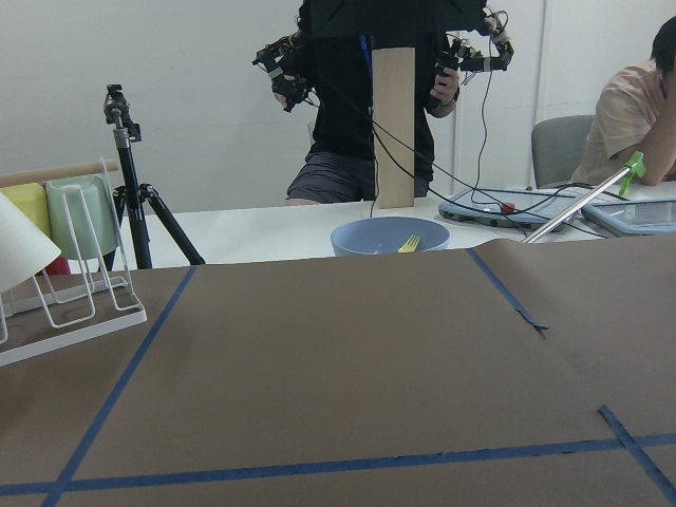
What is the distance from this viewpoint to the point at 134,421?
0.398 metres

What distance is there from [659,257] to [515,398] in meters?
0.393

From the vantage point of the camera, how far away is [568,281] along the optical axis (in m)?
0.597

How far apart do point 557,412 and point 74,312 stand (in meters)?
0.521

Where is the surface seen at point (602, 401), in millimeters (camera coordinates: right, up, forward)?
(210, -116, 389)

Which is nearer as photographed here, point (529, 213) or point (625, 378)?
point (625, 378)

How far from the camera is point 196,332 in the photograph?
20.86 inches

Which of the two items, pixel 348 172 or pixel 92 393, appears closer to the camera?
pixel 92 393

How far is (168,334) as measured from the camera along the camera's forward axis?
0.528 m

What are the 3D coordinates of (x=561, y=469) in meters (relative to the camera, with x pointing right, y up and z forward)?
(0.149, -0.143, 0.328)

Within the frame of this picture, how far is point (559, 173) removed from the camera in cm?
185.6

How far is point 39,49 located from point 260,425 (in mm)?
2490

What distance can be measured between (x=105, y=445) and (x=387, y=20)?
108.2 centimetres

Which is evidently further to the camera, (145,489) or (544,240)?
(544,240)

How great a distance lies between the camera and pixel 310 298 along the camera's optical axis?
1.944 ft

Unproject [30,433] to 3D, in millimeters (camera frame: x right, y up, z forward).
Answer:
(-246, -141, 390)

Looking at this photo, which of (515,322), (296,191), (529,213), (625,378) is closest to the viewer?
(625,378)

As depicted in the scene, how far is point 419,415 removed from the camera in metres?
0.386

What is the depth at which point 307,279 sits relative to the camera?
0.643m

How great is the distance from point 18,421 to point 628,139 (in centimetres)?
153.5

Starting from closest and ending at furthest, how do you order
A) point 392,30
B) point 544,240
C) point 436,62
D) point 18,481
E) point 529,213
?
1. point 18,481
2. point 544,240
3. point 529,213
4. point 392,30
5. point 436,62

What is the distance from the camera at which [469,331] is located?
0.502 meters

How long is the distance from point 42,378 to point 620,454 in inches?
19.28
